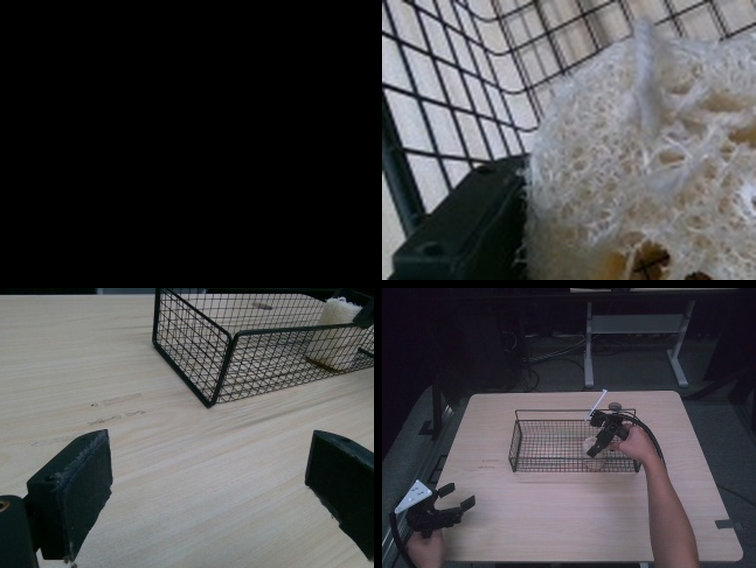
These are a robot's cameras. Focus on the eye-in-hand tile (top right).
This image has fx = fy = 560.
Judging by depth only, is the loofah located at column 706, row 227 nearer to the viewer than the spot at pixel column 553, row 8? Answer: yes
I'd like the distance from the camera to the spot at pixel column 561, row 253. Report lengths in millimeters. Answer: 74 millimeters
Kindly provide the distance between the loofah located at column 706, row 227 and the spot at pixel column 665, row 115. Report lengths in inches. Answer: 0.6 inches
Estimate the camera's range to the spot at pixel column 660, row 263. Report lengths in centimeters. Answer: 7.5 centimeters
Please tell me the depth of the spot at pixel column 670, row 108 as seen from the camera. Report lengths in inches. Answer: 2.7 inches
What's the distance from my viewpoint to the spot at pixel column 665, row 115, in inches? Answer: 2.7 inches
